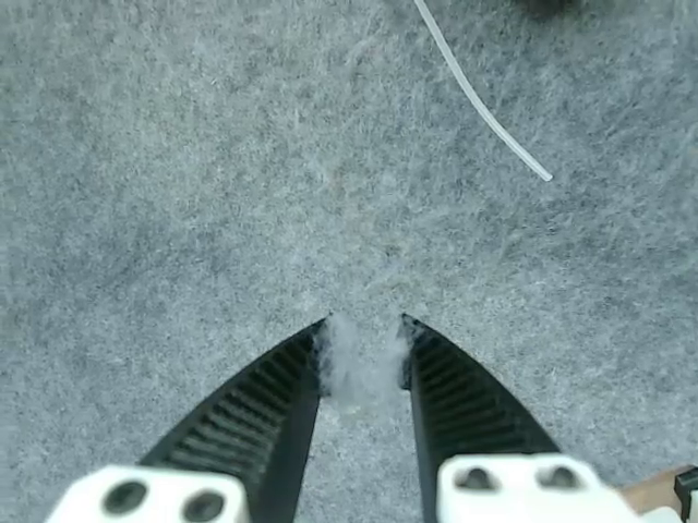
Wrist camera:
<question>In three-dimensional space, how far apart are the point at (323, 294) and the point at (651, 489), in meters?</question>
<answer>~0.168 m</answer>
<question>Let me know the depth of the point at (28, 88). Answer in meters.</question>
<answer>~0.230 m</answer>
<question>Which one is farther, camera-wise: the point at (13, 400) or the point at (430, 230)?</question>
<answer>The point at (13, 400)</answer>
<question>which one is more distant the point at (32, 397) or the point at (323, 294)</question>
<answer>The point at (32, 397)</answer>
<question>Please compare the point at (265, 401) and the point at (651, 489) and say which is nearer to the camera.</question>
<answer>The point at (265, 401)</answer>
